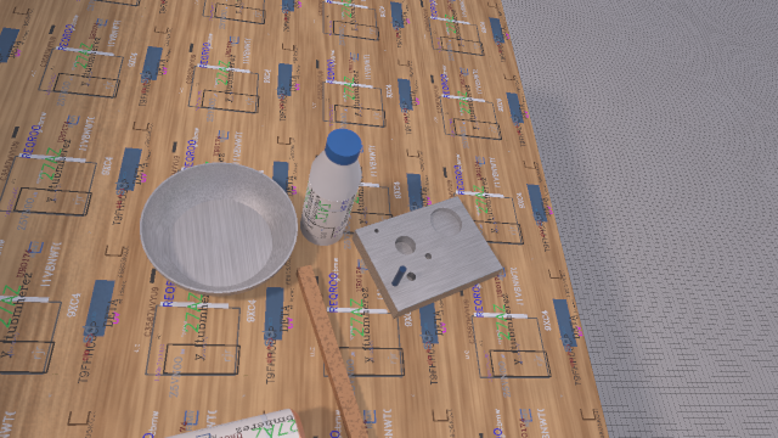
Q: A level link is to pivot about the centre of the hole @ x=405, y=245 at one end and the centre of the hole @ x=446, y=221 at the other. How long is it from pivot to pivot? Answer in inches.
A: 2.3
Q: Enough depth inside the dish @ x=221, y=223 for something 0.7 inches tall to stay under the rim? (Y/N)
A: Y
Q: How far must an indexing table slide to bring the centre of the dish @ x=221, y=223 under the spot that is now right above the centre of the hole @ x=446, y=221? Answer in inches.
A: 9.1
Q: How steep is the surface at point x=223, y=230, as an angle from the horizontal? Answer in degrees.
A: 0
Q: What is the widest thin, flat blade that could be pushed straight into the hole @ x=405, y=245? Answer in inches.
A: 0.9
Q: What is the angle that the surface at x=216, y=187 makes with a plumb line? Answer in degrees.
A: 42
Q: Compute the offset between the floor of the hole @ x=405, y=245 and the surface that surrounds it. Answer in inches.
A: 0.5
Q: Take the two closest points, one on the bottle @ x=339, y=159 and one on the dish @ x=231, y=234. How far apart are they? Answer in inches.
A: 0.4
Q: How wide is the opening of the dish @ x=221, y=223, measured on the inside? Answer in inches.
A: 5.4
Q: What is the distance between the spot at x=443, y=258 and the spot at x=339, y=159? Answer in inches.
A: 6.8
